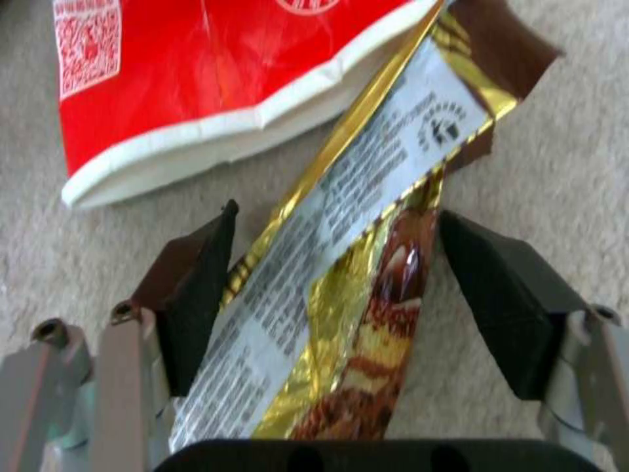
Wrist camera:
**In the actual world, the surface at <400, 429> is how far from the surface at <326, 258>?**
6.1 cm

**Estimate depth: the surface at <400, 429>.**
12.9 cm

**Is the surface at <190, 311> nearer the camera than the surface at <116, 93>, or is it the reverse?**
The surface at <190, 311>

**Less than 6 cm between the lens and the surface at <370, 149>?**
No

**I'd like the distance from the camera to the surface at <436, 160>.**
10.8 cm

